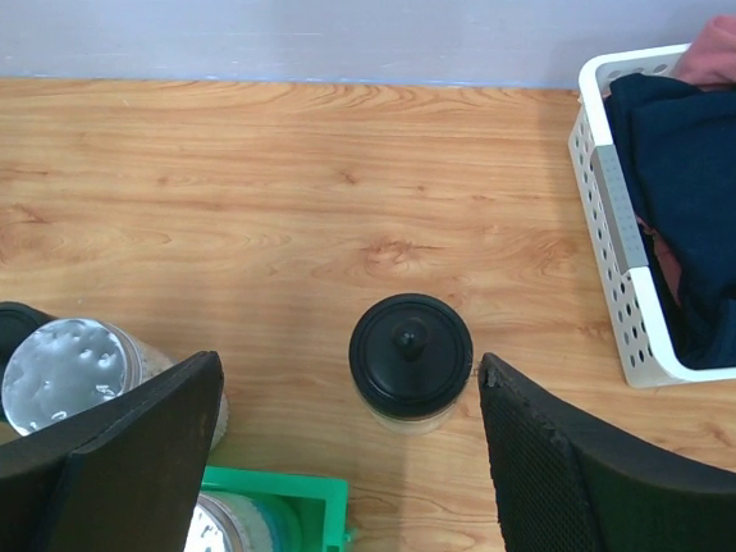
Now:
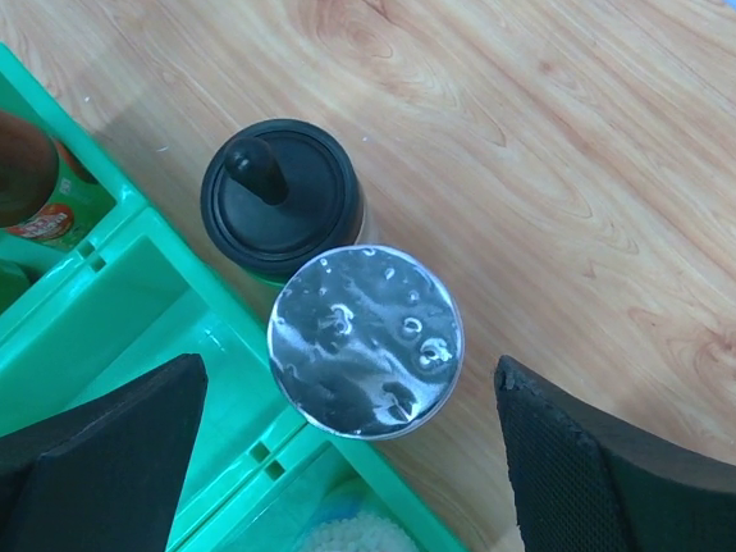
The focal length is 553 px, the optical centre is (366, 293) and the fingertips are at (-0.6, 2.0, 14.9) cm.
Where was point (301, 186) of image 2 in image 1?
[8, 343]
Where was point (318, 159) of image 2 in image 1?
[10, 320]
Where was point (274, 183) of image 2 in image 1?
out of view
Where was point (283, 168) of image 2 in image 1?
out of view
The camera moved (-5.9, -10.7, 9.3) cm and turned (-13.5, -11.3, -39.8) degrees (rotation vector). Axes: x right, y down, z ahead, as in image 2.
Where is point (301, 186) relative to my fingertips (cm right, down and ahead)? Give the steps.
Match in image 1: (8, 343)
Lens distortion: small
Corrected for the turn = (8, 343) rotated by (13.5, 11.3, 39.8) degrees = (215, 27)
Disparity in y = 27 - 186 = -159 px
Pixels from centre = 27 - 293 = -266 px
Depth = (focal length * move down - pixels from centre * move ahead) / disparity = (553 * (-10.7) - (-266) * 9.3) / (-159) = (-5917.1 - (-2473.8)) / (-159) = -3443.3 / (-159) = 21.7 cm
Right of the camera = (x - centre x) * depth / focal length = (301 - 366) * 21.7 / 553 = -2.6 cm
Down from the camera = (y - centre y) * depth / focal length = (186 - 293) * 21.7 / 553 = -4.2 cm
From the fingertips = (right, down, depth) - fingertips = (-2.6, -4.2, 21.7) - (-0.6, 2.0, 14.9) = (-2.0, -6.2, 6.8) cm
Between the fingers? no
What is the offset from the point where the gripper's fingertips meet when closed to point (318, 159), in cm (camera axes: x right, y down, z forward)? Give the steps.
Match in image 1: (10, 320)
Lens distortion: small
Corrected for the turn = (10, 320) rotated by (13.5, 11.3, 39.8) degrees = (229, 9)
Disparity in y = 9 - 159 = -150 px
Pixels from centre = 9 - 293 = -284 px
Depth = (focal length * move down - pixels from centre * move ahead) / disparity = (553 * (-10.7) - (-284) * 9.3) / (-150) = (-5917.1 - (-2641.2)) / (-150) = -3275.9 / (-150) = 21.8 cm
Right of the camera = (x - centre x) * depth / focal length = (318 - 366) * 21.8 / 553 = -1.9 cm
Down from the camera = (y - centre y) * depth / focal length = (159 - 293) * 21.8 / 553 = -5.3 cm
From the fingertips = (right, down, depth) - fingertips = (-1.9, -5.3, 21.8) - (-0.6, 2.0, 14.9) = (-1.3, -7.3, 6.9) cm
Between the fingers? no
